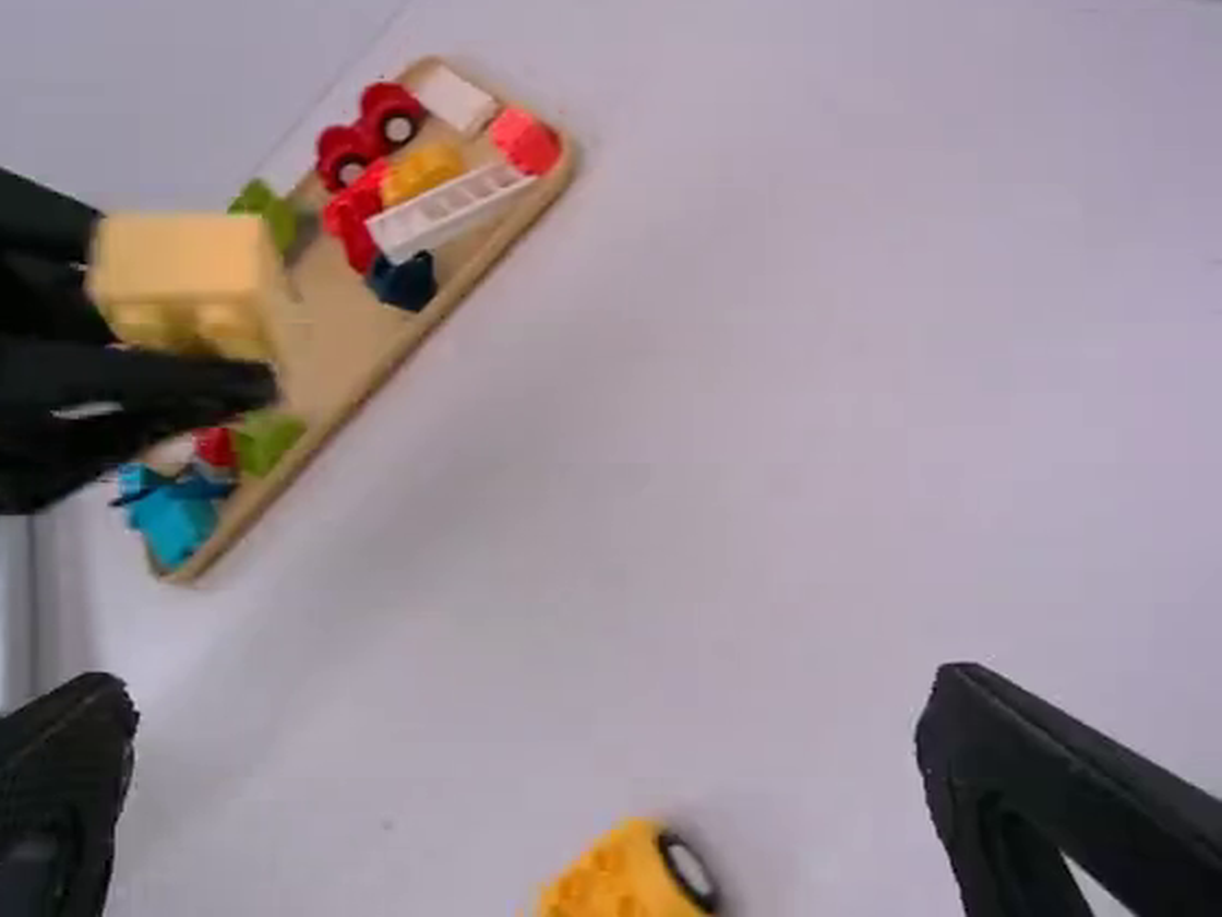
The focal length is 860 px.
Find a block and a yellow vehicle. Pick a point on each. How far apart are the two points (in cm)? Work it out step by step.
Block: at (433, 162), depth ≈ 57.1 cm
Yellow vehicle: at (642, 872), depth ≈ 26.5 cm
Offset in the image plane ≈ 32.2 cm
Depth offset = 57.1 - 26.5 = 30.6 cm
Total distance = sqrt(offset in the image plane^2 + depth offset^2) = sqrt(32.2^2 + 30.6^2) = 44.4 cm
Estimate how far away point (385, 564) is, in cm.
43.9
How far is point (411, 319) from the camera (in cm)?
52.5
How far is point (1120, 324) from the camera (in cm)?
28.5
